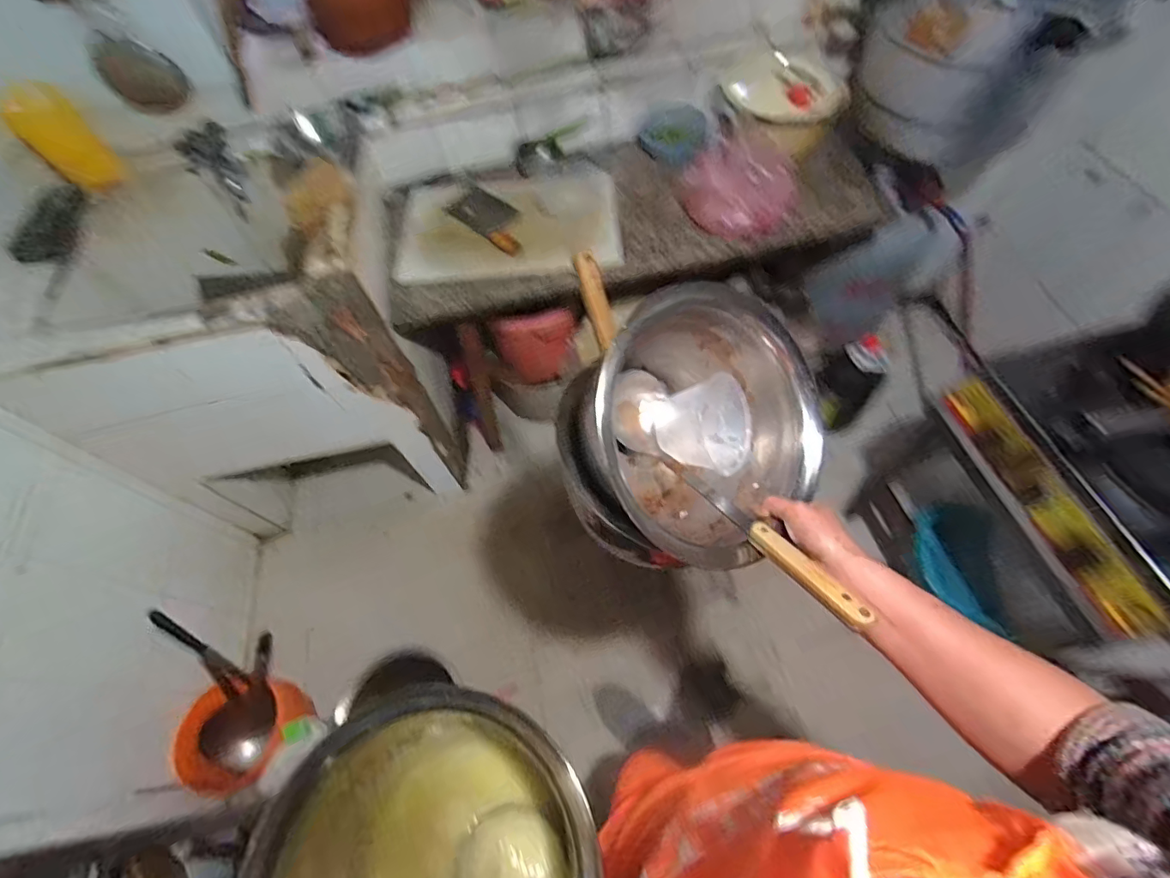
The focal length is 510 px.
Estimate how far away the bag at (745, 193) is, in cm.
103.3
